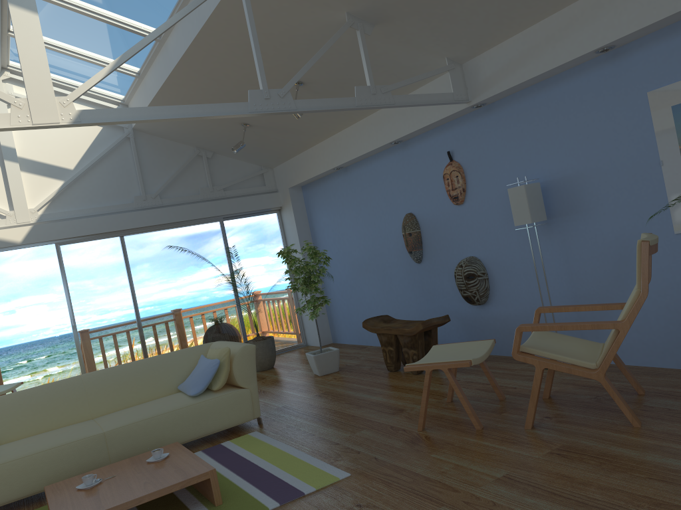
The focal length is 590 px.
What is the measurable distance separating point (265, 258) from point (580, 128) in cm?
491

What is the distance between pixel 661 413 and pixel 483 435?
0.97 metres

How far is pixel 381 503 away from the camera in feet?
9.33

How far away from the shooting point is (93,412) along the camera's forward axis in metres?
4.60

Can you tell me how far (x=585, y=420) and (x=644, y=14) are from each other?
245cm

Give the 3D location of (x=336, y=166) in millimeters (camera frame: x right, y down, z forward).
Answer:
(-43, -1032, 6853)

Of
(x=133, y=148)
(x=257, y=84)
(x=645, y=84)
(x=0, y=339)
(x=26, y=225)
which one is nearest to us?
(x=645, y=84)

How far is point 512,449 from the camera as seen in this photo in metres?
3.18

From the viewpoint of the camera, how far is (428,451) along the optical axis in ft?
11.1

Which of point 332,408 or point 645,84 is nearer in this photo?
point 645,84

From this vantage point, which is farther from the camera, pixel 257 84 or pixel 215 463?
pixel 257 84

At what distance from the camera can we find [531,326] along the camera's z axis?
3.35 metres

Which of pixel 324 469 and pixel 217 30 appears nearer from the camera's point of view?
pixel 324 469

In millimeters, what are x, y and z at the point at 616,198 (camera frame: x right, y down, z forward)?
(1940, -399, 4141)

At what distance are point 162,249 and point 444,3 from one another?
15.7 ft

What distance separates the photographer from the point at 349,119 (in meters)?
6.30

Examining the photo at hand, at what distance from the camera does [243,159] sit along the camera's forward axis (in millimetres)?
8084

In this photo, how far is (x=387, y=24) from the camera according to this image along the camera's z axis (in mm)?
4463

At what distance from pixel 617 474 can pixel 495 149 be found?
3.03 m

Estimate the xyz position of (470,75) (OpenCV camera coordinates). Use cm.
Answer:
(107, -148, 484)

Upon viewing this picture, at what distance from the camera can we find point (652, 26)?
141 inches

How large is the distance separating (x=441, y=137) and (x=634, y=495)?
3765 mm

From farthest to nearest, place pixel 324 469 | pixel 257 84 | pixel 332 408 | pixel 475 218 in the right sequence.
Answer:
pixel 257 84
pixel 475 218
pixel 332 408
pixel 324 469
